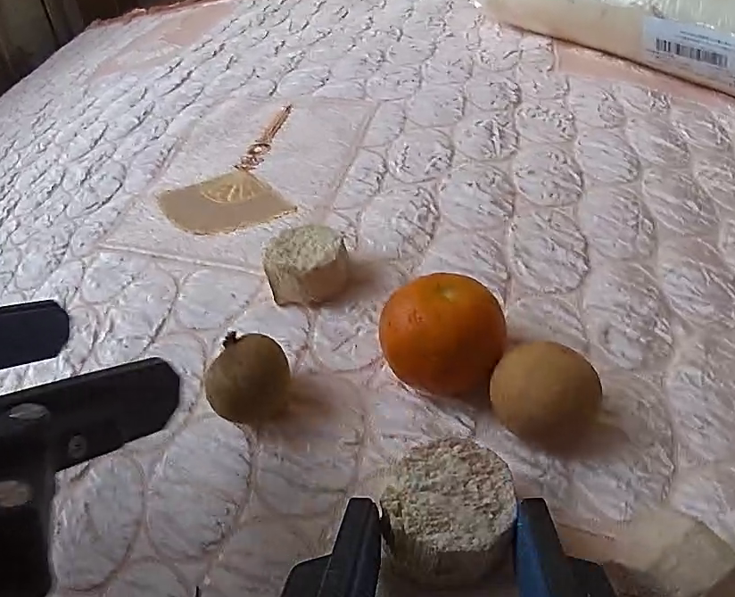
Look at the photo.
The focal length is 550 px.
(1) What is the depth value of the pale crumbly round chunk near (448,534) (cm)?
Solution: 10.5 centimeters
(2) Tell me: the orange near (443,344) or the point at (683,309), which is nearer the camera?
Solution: the orange near (443,344)
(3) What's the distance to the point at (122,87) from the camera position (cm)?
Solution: 36.8 centimeters
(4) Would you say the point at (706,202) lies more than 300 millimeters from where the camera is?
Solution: no
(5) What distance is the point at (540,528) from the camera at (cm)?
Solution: 9.7 centimeters
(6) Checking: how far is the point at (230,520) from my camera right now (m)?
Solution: 0.135 meters
